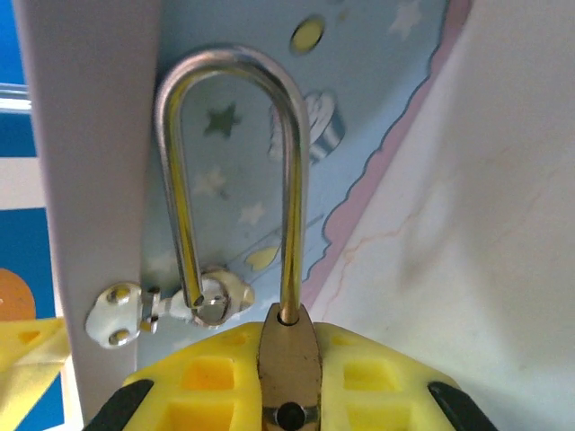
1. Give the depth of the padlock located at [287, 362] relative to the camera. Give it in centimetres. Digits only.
7.1
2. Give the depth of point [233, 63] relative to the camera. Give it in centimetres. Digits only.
6.2
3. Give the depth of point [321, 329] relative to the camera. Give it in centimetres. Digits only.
8.6
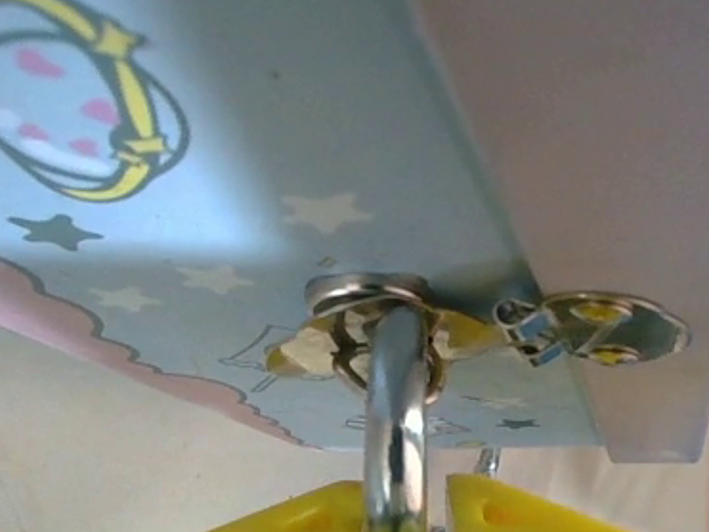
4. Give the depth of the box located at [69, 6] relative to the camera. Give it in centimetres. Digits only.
5.0
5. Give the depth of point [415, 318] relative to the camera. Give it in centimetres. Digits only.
7.8
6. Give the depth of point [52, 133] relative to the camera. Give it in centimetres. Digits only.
6.2
